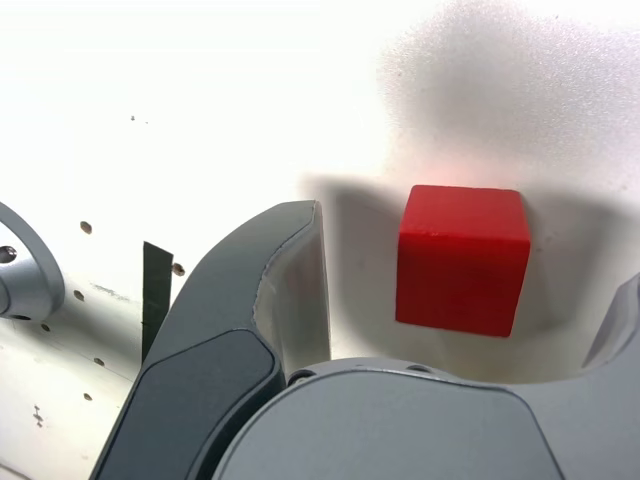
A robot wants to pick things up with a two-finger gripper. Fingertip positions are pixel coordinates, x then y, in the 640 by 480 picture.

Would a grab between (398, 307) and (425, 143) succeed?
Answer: Yes

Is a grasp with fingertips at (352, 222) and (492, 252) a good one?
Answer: No

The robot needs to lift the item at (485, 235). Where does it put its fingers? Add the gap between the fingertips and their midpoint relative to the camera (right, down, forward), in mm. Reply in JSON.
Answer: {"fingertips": [[379, 231], [544, 251]], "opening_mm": 61, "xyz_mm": [55, 0, 152]}

